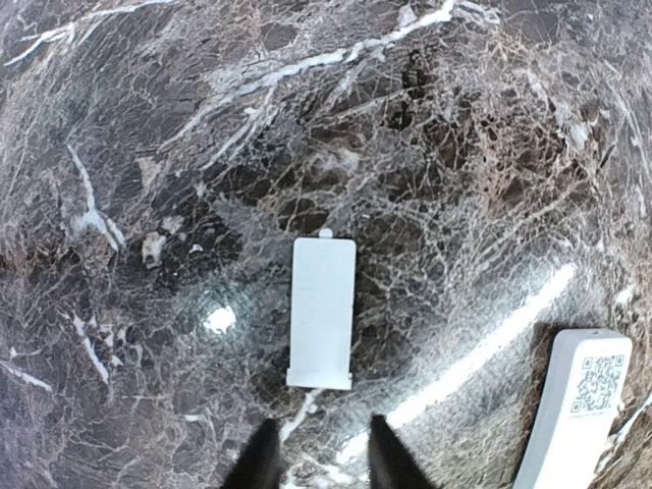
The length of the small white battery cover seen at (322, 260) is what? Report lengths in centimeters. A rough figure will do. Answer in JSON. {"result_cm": 7}
